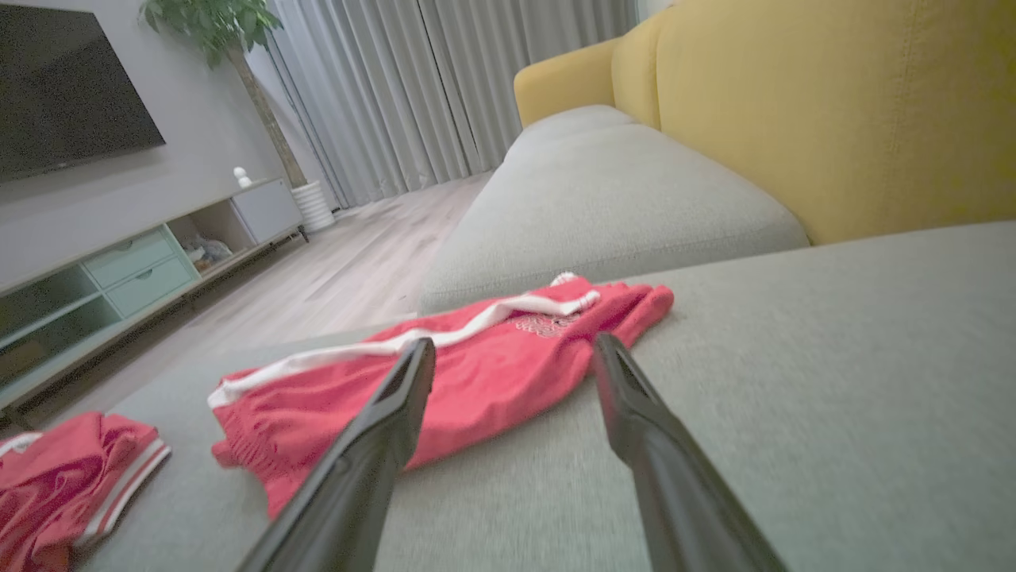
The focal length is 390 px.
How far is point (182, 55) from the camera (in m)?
2.450
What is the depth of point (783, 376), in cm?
21.3
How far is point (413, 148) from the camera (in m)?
3.495
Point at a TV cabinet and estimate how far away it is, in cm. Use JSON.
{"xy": [120, 270], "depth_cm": 172.4}
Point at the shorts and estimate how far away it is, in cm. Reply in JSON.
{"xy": [491, 365], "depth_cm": 25.4}
